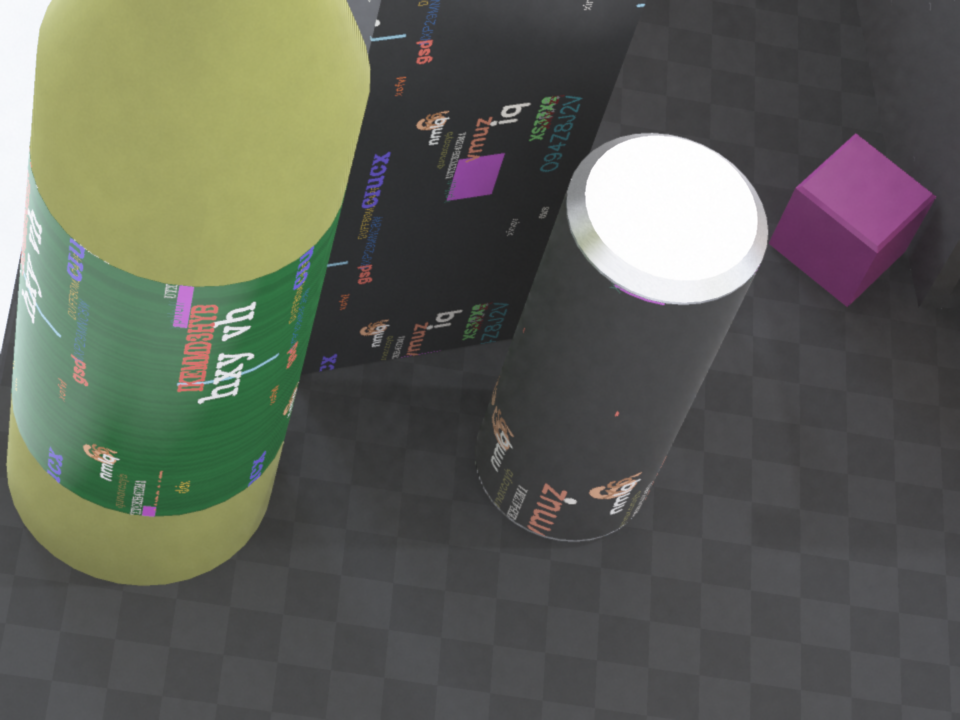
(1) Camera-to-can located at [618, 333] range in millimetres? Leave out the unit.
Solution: 663
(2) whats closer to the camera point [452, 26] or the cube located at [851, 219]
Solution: point [452, 26]
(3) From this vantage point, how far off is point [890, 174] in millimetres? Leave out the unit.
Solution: 812
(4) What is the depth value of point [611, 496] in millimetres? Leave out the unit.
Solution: 732
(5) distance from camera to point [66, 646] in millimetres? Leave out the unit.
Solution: 709
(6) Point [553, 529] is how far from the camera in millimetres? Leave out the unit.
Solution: 747
